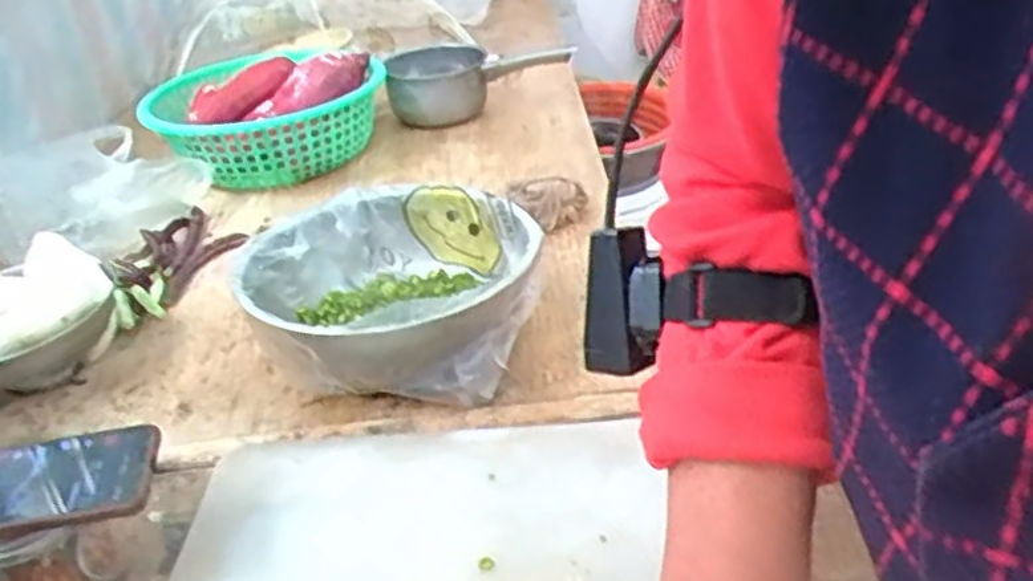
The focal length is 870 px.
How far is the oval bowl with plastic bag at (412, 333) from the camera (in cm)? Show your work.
Edges: (230, 288), (540, 288)
Real span ~ 28.6 cm
Apparent span = 540 - 230 = 310 px
Distance from the camera = focal length * real span / apparent span = 870 * 28.6 / 310 = 80.3 cm
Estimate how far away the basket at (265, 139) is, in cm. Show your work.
Edges: (135, 115), (386, 73)
Real span ~ 35.5 cm
Apparent span = sqrt((386 - 135)**2 + (115 - 73)**2) = 254 px
Distance from the camera = focal length * real span / apparent span = 870 * 35.5 / 254 = 121.6 cm
